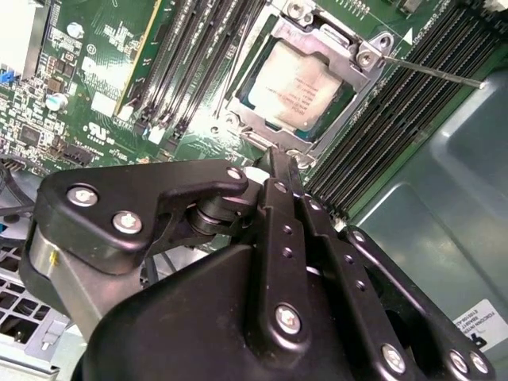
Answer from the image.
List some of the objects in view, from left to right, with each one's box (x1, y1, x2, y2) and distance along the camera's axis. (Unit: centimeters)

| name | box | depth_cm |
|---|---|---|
| green motherboard | [0, 0, 456, 183] | 18.8 |
| cylindrical capacitor | [45, 93, 68, 112] | 18.6 |
| black memory slot | [140, 0, 199, 107] | 17.6 |
| black memory slot | [154, 0, 233, 122] | 17.1 |
| metal CPU socket bracket | [226, 2, 394, 169] | 17.4 |
| black memory slot | [307, 0, 506, 212] | 16.8 |

